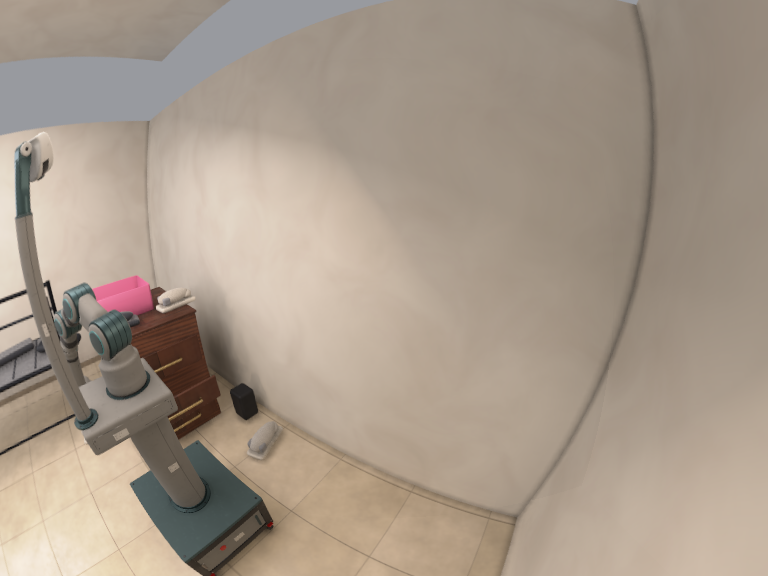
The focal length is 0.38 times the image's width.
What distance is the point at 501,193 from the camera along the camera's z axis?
0.810 m

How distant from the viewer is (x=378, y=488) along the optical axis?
1317 mm

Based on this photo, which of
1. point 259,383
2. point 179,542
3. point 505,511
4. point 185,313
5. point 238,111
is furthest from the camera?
point 259,383

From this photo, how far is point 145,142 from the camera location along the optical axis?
193.0 cm

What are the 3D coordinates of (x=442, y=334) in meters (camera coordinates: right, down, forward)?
(0.211, 0.168, 1.035)

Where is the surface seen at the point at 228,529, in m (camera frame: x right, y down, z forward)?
(-0.604, 0.939, 0.747)

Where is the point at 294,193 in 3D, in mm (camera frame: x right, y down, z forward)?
(-390, -412, 1191)

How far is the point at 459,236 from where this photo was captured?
0.912 metres

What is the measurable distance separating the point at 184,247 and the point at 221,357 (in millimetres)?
893

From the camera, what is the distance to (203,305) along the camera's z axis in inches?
74.88

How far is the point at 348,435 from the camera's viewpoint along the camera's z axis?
1.467m

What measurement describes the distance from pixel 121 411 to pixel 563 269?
1.368m

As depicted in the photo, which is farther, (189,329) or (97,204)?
(97,204)

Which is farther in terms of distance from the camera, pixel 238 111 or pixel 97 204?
pixel 97 204

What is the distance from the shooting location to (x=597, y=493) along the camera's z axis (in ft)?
1.569

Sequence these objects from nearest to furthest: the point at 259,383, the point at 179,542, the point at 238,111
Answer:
1. the point at 179,542
2. the point at 238,111
3. the point at 259,383

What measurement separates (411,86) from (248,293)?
1.331 metres

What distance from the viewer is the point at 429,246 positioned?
971 millimetres

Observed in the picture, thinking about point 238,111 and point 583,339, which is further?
point 238,111

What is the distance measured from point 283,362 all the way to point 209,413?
0.734 metres

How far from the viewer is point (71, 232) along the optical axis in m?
1.482

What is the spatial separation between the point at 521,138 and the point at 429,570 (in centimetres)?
171.5

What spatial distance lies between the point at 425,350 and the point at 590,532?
2.771 ft
